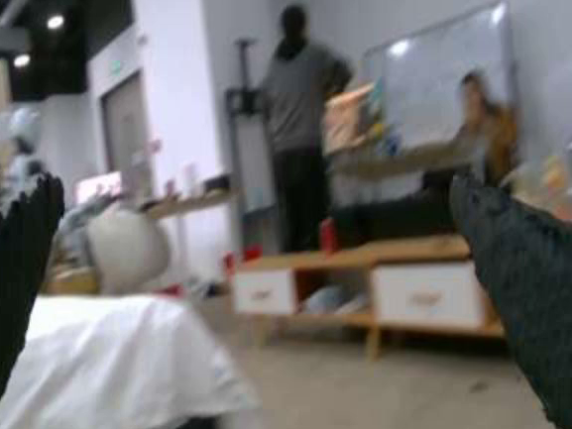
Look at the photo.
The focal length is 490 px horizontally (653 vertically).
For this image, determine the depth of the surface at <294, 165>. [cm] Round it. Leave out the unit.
342
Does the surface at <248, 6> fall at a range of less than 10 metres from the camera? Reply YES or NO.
YES
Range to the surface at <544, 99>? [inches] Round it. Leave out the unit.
193
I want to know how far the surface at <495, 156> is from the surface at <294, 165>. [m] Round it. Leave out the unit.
1.68
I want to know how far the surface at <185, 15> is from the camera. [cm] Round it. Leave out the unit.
495
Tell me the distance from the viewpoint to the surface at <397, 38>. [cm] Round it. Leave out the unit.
573
